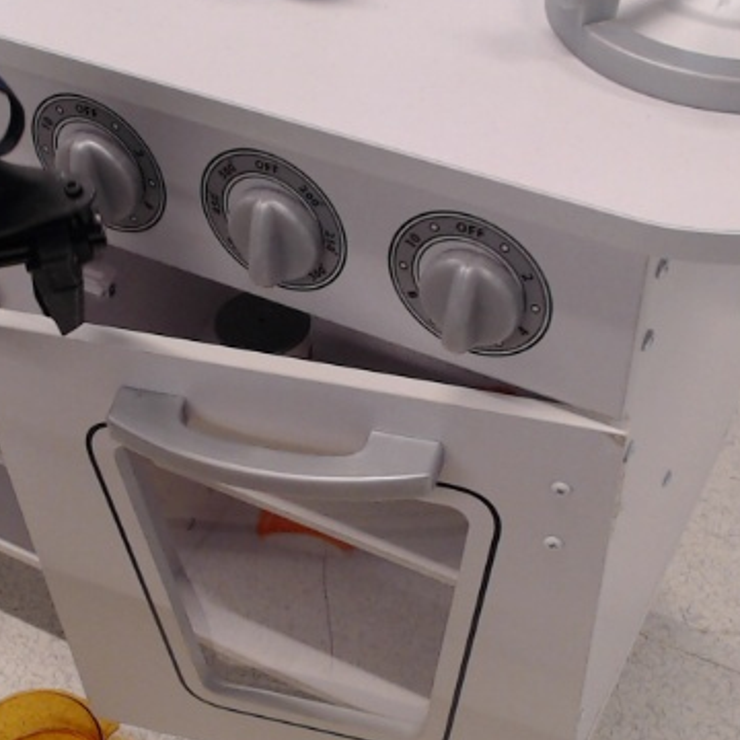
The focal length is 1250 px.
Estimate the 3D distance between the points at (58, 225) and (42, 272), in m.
0.017
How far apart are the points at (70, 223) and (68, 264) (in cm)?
1.6
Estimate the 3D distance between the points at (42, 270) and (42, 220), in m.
0.020
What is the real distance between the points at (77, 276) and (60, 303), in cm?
1.7
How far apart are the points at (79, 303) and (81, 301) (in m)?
0.001
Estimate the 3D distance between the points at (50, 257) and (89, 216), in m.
0.019
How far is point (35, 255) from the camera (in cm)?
41.0
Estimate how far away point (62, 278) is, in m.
0.416
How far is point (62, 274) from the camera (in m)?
0.413
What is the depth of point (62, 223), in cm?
40.7
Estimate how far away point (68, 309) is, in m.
0.436
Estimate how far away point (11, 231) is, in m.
0.394
